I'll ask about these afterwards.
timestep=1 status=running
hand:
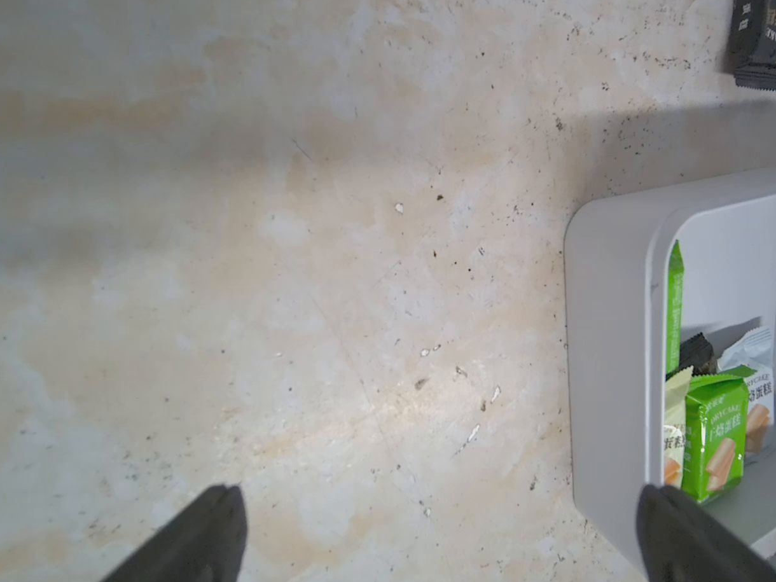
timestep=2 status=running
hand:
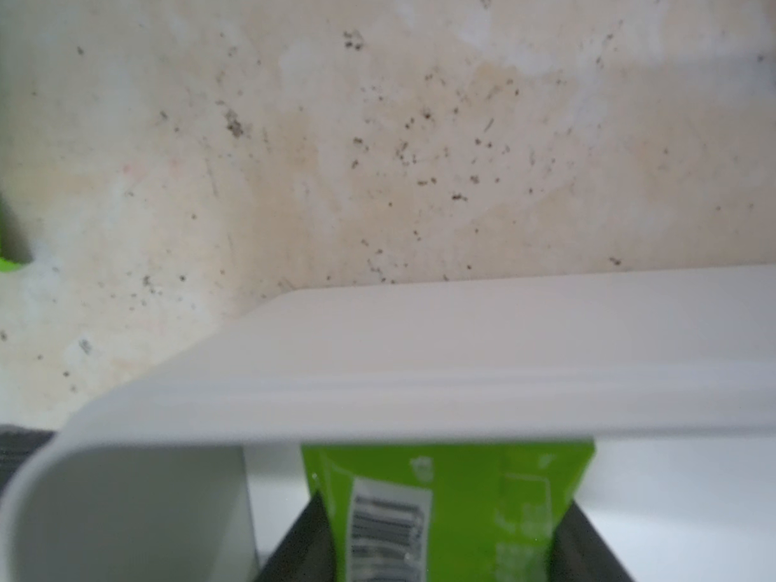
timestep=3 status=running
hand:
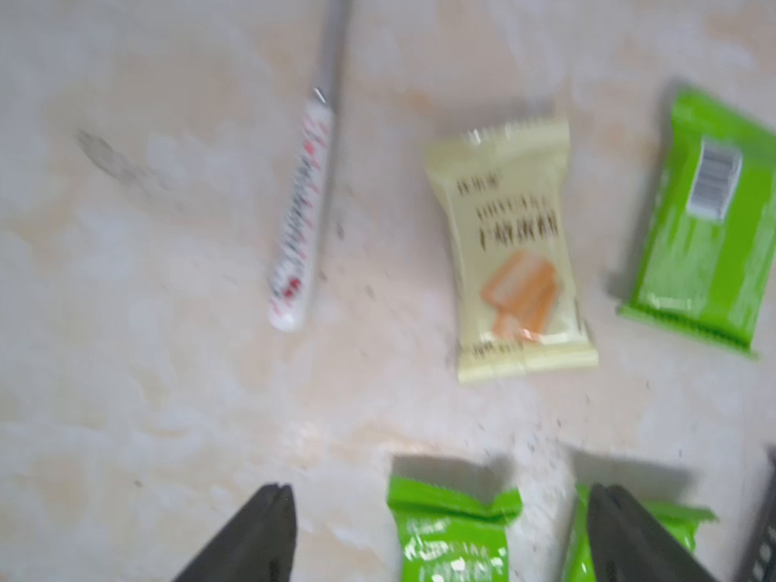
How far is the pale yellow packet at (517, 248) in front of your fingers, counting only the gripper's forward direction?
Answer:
7.7 cm.
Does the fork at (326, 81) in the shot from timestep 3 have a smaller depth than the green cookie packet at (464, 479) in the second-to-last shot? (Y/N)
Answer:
N.
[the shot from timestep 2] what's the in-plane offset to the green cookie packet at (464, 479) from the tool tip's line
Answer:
0.7 cm to the right, 2.5 cm up.
